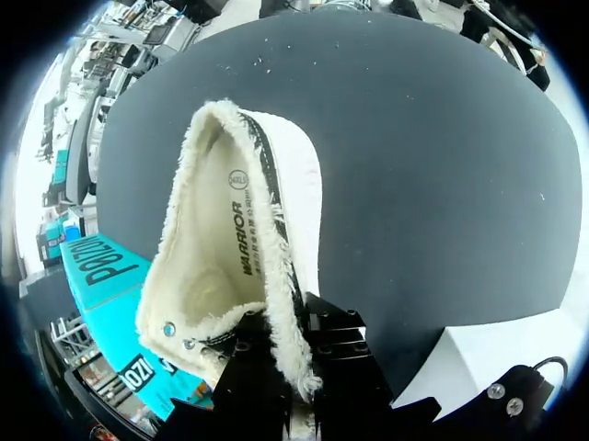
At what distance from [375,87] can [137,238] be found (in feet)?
1.32

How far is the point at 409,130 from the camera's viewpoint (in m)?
0.14

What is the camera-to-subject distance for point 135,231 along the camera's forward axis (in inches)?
9.98

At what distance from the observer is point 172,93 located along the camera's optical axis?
0.19 m

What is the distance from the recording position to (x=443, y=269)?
14.5 cm

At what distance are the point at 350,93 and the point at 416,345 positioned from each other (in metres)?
0.27

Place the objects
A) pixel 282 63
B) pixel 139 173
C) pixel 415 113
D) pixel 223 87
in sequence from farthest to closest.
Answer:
pixel 139 173
pixel 223 87
pixel 282 63
pixel 415 113

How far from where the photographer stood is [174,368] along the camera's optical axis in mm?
218

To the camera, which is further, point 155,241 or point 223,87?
point 155,241

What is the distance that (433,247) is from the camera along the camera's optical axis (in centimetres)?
14.5

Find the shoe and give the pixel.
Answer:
(216, 276)

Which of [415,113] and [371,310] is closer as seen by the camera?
[415,113]

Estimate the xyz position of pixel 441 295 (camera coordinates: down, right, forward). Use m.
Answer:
(0.070, 0.142, 0.149)

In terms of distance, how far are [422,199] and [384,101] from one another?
9.4 cm

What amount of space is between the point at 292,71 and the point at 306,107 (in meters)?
0.05

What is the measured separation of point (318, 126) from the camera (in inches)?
6.09

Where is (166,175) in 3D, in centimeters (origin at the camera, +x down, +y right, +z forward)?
(-6.8, -18.1, 21.1)

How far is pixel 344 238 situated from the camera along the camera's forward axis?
16.6 centimetres
